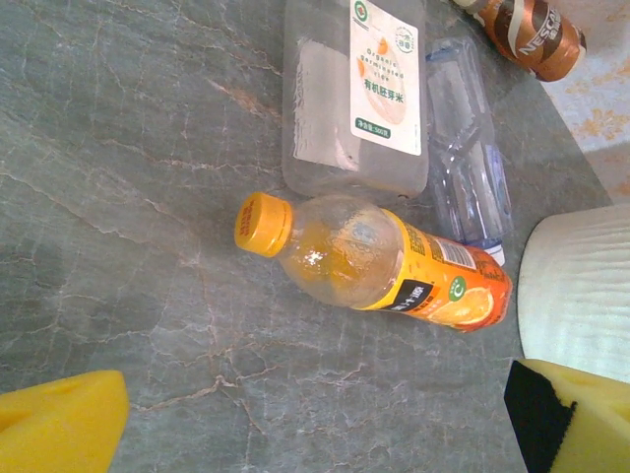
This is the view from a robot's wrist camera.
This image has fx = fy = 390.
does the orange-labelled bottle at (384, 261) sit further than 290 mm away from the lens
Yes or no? no
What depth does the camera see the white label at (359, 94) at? Around 216 mm.
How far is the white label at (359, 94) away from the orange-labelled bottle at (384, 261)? 94 mm or so.
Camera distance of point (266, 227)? Close to 184 mm.
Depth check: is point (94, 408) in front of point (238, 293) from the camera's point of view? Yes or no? yes
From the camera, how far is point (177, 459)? Roughly 194 mm from the viewpoint.
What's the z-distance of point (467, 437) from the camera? Roughly 340 mm from the viewpoint.
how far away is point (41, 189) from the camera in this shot Roughly 169 mm.
